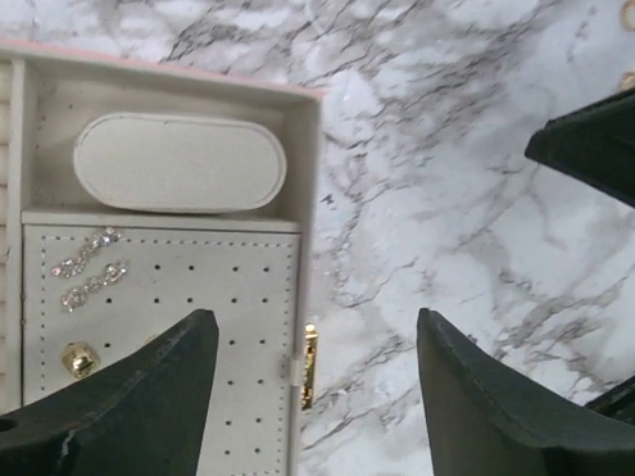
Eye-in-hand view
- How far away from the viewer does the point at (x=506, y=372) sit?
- approximately 9.7 cm
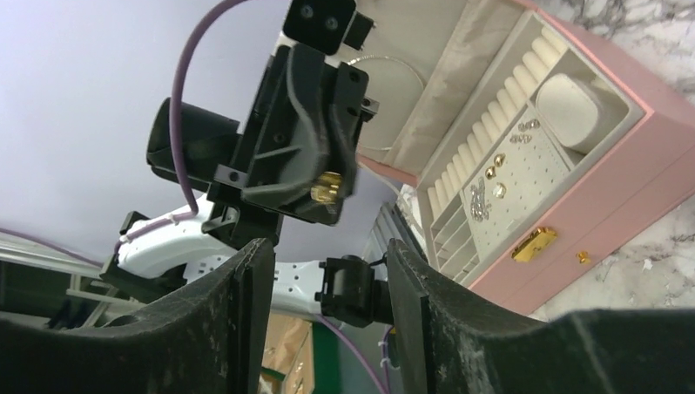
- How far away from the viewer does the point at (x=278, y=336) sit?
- approximately 99.9 cm
